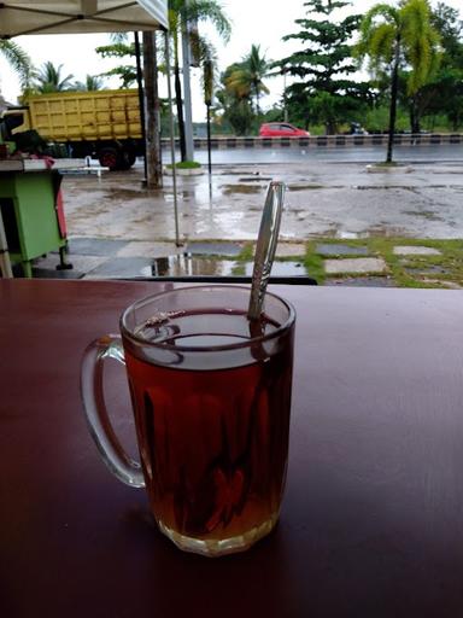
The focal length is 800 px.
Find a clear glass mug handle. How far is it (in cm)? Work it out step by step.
Location: (100, 409)
Endpoints: (93, 342), (119, 479)
Apparent span = √((119 - 93)² + (479 - 342)²) = 139 px
Real span ≈ 7.1 cm
Distance = focal length · real span / apparent span = 800 · 7.1 / 139 = 40.9 cm
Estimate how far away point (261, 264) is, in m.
0.399
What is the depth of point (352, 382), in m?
0.452
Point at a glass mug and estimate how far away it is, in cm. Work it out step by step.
Location: (201, 410)
Endpoints: (187, 287), (218, 553)
Apparent span = √((218 - 187)² + (553 - 287)²) = 268 px
Real span ≈ 13.0 cm
Distance = focal length · real span / apparent span = 800 · 13.0 / 268 = 38.8 cm
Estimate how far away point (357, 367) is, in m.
0.461
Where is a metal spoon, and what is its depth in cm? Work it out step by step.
Location: (265, 246)
Endpoints: (252, 319), (277, 181)
Apparent span = √((277 - 252)² + (319 - 181)²) = 140 px
Real span ≈ 6.9 cm
Distance = focal length · real span / apparent span = 800 · 6.9 / 140 = 39.4 cm
